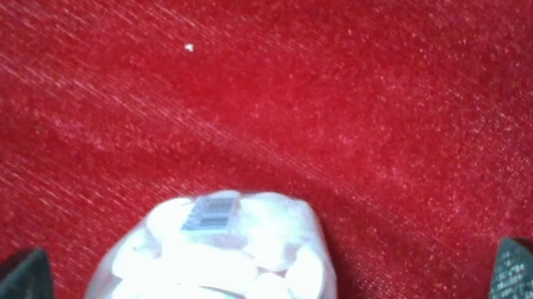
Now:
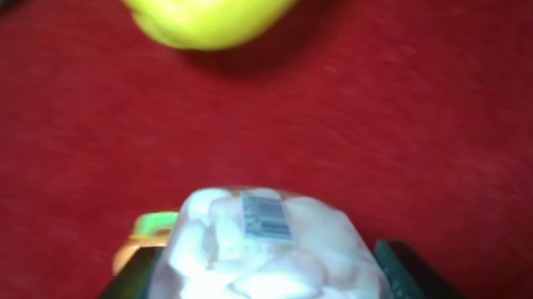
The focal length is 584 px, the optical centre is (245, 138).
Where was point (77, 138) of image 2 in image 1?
out of view
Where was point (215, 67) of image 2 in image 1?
out of view
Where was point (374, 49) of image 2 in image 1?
out of view
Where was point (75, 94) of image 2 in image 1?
out of view
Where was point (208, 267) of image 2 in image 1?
moved
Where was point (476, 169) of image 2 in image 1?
out of view
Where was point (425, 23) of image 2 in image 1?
out of view
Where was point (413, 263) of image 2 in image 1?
on the gripper
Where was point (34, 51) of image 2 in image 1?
out of view
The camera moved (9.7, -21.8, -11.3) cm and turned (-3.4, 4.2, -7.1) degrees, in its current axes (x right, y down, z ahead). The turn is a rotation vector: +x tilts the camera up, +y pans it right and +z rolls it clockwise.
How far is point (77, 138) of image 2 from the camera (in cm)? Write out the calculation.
In image 1: out of view, so can't triangulate
Estimated depth: about 22.4 cm
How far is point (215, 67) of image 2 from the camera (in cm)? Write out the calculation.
In image 1: out of view, so can't triangulate
Estimated depth: about 22.0 cm
